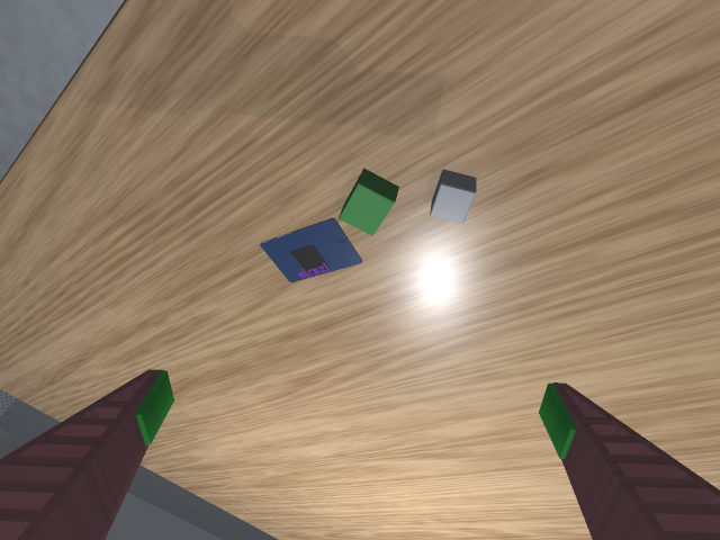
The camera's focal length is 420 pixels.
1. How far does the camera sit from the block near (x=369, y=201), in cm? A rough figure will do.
31
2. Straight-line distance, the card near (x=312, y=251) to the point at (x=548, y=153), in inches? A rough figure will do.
8
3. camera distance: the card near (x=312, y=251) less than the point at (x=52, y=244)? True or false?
True.
